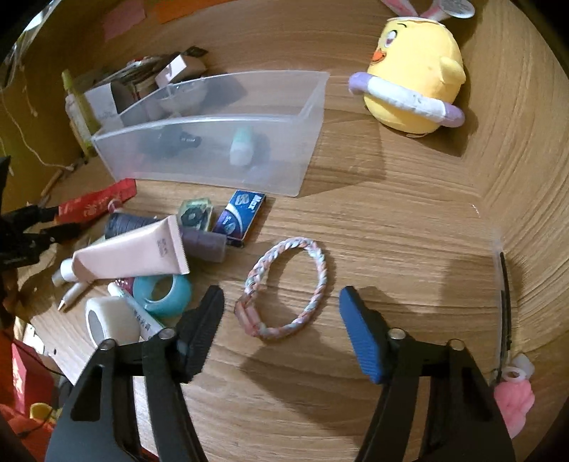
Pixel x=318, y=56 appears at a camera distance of 27.9 cm.
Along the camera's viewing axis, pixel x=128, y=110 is 21.0 cm out.
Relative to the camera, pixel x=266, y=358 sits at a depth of 11.0 cm.
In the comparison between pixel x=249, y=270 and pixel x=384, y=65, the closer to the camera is pixel x=249, y=270.
